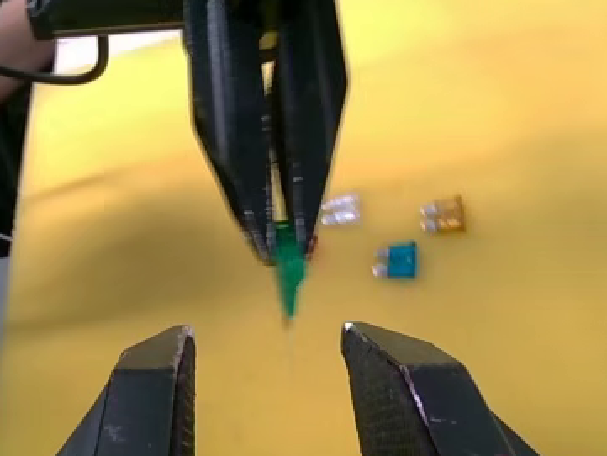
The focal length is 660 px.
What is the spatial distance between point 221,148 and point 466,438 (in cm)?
8.2

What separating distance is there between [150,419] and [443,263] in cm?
25.5

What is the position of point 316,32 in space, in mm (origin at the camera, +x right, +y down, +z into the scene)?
(3, -44, 155)

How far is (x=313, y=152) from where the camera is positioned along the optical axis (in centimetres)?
14.1

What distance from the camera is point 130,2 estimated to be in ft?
0.554

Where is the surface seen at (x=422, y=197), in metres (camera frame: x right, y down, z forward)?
(0.058, -0.015, 0.338)

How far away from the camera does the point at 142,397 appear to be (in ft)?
0.231

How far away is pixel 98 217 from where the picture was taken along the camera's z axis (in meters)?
0.374

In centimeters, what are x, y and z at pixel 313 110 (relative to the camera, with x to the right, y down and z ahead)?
(0.2, -2.5, 14.6)

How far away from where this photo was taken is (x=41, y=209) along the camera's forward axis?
0.389m

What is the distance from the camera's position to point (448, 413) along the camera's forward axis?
72mm

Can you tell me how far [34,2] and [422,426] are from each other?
14.8 centimetres

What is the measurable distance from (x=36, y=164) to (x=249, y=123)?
1.070 ft

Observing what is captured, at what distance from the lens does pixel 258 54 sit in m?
0.147

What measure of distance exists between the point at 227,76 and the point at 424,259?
19.2 cm

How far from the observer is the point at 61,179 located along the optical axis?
1.322 feet

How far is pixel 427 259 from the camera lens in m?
0.314
